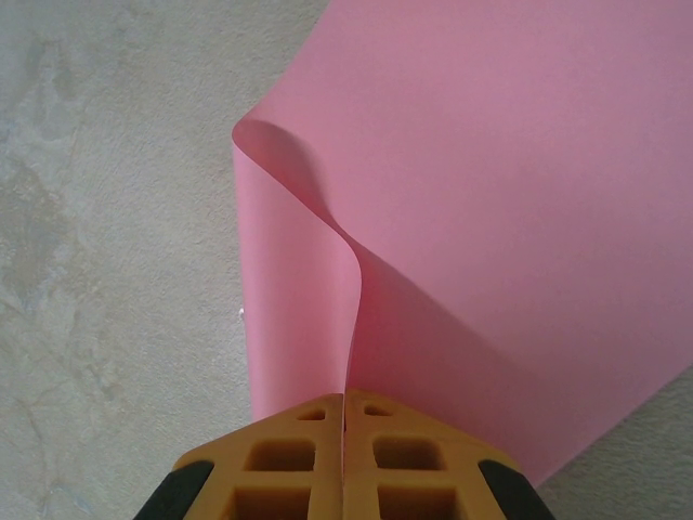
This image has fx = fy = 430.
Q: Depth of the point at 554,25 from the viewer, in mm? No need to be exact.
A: 78 mm or so.
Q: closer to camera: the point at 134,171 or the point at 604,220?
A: The point at 604,220, I think.
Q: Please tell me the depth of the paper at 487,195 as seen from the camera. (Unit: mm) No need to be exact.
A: I'd estimate 82 mm.
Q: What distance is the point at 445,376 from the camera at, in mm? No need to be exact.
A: Somewhere near 86 mm.
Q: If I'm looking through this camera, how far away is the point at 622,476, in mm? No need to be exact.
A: Close to 74 mm.
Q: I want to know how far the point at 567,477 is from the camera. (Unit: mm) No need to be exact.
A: About 77 mm from the camera.
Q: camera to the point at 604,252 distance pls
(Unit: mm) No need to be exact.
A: Close to 75 mm.
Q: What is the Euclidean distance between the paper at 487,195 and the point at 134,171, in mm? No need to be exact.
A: That's roughly 100 mm.
